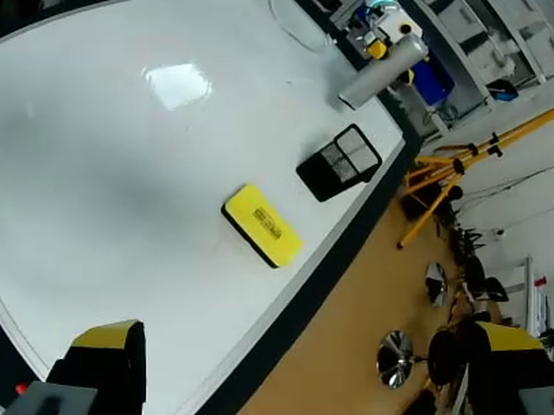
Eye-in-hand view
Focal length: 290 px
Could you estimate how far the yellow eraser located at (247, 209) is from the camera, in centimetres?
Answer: around 35.2 cm
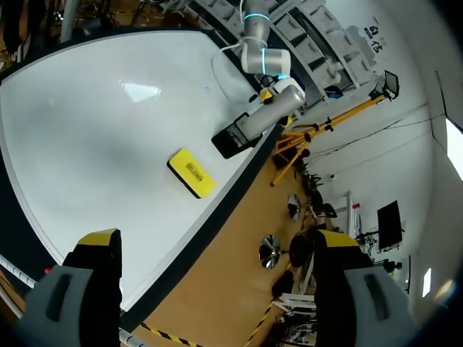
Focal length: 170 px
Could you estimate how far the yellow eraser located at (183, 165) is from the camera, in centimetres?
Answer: around 35.2 cm
